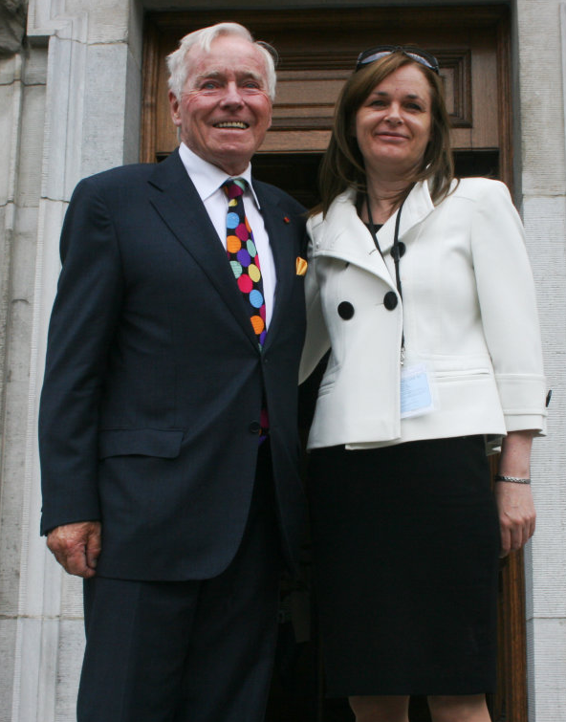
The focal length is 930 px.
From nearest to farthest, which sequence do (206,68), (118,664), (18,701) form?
(118,664), (206,68), (18,701)

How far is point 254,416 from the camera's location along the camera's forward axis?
2284 mm

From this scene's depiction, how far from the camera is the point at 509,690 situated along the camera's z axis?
3926mm

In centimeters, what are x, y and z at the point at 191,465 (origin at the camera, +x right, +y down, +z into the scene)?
(-22, 25, 222)

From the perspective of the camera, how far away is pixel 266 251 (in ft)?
8.29

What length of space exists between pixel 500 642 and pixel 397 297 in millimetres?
2258

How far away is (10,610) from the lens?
3909mm

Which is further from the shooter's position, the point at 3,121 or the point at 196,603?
the point at 3,121

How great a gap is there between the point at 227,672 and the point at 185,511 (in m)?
0.42

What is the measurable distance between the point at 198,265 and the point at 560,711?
7.96ft

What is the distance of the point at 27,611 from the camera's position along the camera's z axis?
3.78 m

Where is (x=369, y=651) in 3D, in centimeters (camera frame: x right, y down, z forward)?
(22, 75, 239)

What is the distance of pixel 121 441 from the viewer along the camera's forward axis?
2.24m

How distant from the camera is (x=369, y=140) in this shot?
265 centimetres

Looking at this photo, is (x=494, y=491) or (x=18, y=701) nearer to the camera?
(x=494, y=491)

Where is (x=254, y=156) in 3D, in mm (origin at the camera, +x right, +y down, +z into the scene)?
(-137, -992, 4515)

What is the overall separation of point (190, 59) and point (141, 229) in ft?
1.89

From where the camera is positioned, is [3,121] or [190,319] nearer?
[190,319]

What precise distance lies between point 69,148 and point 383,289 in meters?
2.17

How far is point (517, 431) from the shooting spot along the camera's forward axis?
2.44 metres

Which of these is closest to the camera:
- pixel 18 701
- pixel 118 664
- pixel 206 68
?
pixel 118 664

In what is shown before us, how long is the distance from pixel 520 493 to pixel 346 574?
0.50 metres

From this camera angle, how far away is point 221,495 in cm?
225
